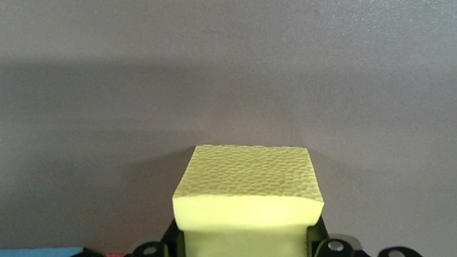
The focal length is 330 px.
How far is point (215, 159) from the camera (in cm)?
16.0
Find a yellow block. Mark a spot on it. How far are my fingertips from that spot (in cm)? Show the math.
Where the fingertips would meet: pixel (249, 217), depth ≈ 16.4 cm
Yellow block: pixel (247, 201), depth ≈ 12.5 cm
Ahead = object depth - fingertip depth = 12.5 - 16.4 = -3.9 cm
Right of the fingertips ≈ 0.2 cm
Down from the fingertips ≈ -2.0 cm
Distance = √(ahead² + right² + down²) = √((-3.9)² + 0.2² + (-2.0)²) = 4.4 cm
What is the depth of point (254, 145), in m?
0.18
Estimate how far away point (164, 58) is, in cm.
17.2
